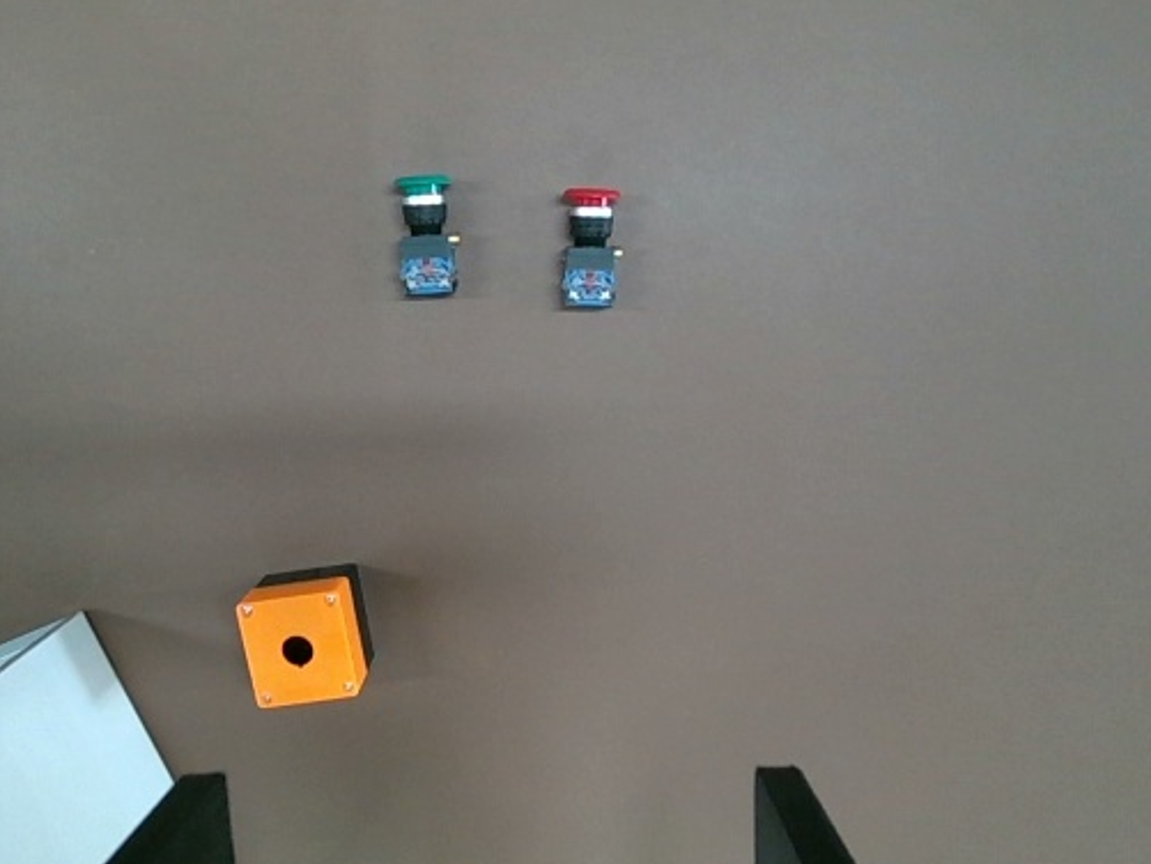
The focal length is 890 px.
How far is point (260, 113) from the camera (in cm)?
60.0
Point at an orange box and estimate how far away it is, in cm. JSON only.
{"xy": [304, 623], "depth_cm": 61.0}
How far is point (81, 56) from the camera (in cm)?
59.1
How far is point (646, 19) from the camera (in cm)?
58.8
